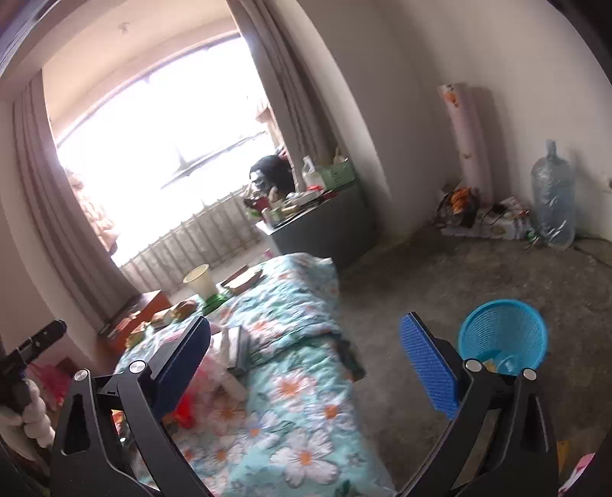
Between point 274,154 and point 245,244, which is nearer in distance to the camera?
point 274,154

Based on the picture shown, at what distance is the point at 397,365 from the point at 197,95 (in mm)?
2931

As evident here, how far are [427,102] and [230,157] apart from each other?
6.212 ft

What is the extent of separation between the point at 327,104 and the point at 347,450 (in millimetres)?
1544

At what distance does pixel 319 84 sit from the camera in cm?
115.8

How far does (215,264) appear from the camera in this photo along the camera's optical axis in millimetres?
2479

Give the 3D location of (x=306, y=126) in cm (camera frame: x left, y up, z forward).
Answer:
(-2.2, 79.4, 133.5)

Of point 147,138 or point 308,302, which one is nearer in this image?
point 308,302

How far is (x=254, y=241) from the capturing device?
2.566 metres

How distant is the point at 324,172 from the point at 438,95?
0.934 meters

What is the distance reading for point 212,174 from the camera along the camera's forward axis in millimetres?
2206

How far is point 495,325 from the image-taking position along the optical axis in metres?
0.488

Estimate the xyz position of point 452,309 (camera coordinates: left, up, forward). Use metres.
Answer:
(-0.587, -0.225, 0.772)

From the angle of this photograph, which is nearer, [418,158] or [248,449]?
[248,449]

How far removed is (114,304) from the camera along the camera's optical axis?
1236 mm

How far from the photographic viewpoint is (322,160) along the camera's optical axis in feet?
4.357

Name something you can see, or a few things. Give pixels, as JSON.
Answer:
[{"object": "blue basket", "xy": [501, 336]}]

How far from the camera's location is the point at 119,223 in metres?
1.777
